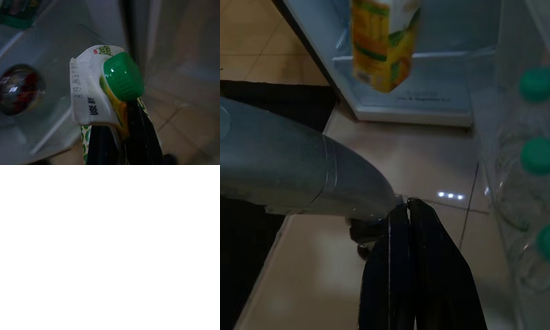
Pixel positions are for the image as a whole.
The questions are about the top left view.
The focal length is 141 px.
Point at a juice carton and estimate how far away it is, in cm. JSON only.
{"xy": [92, 89], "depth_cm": 6.8}
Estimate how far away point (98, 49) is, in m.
0.092
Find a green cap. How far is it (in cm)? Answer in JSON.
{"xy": [123, 81], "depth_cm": 6.4}
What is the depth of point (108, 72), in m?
0.067
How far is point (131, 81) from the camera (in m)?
0.064
